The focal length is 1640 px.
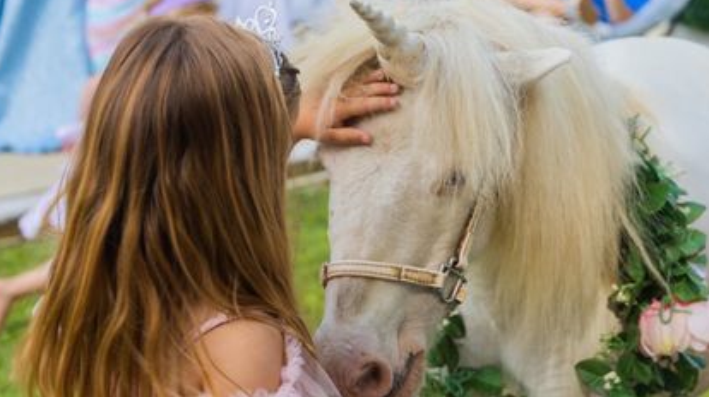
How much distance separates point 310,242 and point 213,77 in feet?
18.2

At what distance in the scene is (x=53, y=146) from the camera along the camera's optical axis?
996cm

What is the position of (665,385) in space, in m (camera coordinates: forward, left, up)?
(3.33, -0.63, -0.38)

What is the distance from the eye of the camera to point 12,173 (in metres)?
9.32

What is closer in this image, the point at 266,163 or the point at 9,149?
the point at 266,163

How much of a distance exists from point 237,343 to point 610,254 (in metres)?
1.03

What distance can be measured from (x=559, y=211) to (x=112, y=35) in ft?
20.7

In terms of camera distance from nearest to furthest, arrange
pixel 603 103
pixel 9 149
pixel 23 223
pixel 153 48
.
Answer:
pixel 153 48 → pixel 603 103 → pixel 23 223 → pixel 9 149

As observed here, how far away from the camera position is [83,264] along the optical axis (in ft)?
7.82

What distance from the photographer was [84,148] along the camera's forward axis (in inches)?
94.5

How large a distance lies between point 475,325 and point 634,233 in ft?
1.27

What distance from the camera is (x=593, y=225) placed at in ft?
9.92

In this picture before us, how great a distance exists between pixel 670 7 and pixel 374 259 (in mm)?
5848

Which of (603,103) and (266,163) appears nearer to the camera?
(266,163)

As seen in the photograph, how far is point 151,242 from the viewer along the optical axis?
93.0 inches

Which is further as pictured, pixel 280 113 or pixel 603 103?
pixel 603 103

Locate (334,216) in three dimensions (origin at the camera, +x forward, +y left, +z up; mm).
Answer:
(2800, 34, -31)

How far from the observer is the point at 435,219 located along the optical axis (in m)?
2.79

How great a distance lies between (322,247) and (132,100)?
5.44m

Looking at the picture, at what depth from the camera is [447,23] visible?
2960 millimetres

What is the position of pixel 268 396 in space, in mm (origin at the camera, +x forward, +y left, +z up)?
(2365, 125, -285)

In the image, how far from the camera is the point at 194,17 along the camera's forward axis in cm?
245

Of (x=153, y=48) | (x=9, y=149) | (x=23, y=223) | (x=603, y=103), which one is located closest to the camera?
(x=153, y=48)
